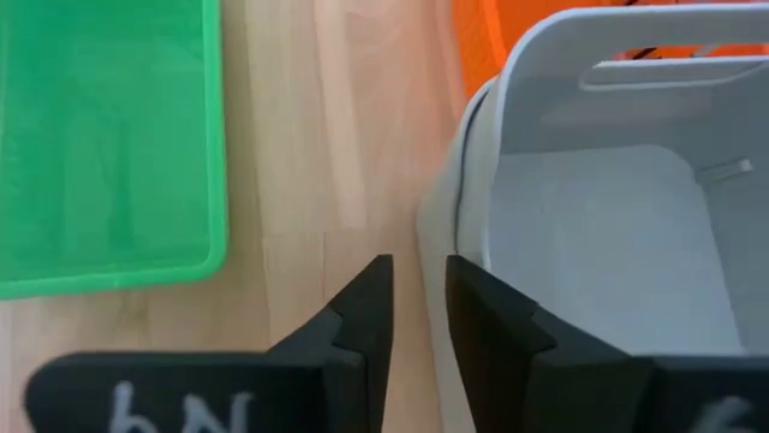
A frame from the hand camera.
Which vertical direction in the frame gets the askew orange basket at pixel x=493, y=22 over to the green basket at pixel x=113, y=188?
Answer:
Down
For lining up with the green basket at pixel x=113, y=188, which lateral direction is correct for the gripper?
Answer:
Left
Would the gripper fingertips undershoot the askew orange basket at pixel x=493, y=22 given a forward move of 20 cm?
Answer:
Nope
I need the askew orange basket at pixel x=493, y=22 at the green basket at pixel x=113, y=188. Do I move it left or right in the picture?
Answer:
Left
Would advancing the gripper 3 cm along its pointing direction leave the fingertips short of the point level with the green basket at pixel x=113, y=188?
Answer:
Yep
